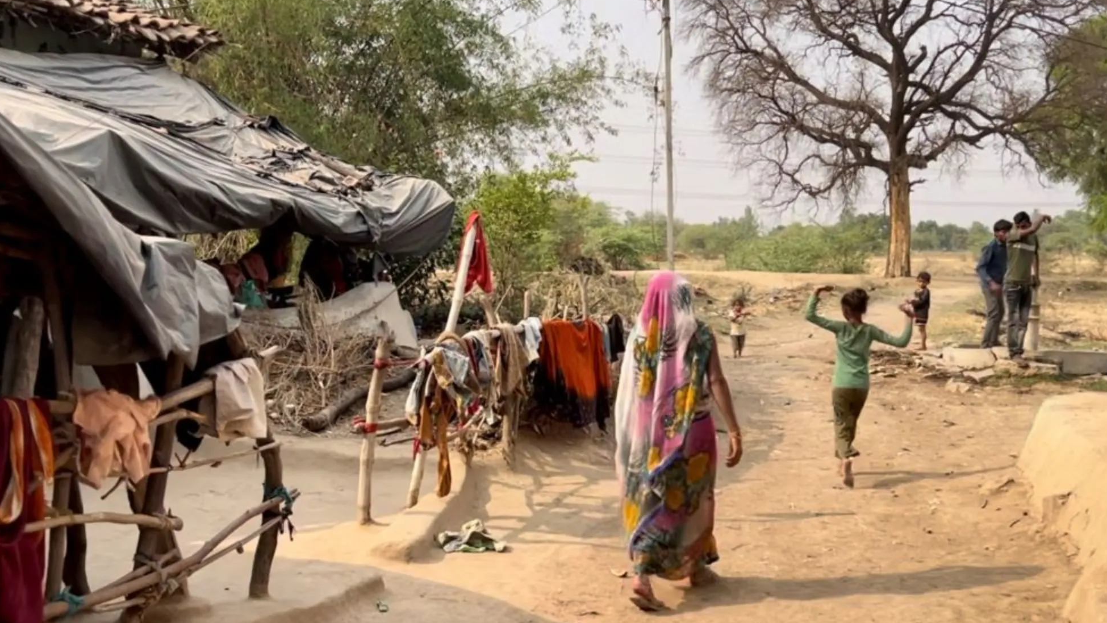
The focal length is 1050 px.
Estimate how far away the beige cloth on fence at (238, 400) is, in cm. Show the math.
Endpoints: (234, 360), (234, 440)
Physical span ≈ 35.7 cm
Span in the image = 440 - 360 = 80 px
Distance = focal length × physical span / span in the image = 1050 × 35.7 / 80 = 468.6 cm
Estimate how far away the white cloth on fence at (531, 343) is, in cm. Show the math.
Endpoints: (526, 317), (538, 360)
Physical span ≈ 37.5 cm
Span in the image = √((538 - 526)² + (360 - 317)²) = 45 px
Distance = focal length × physical span / span in the image = 1050 × 37.5 / 45 = 875.0 cm
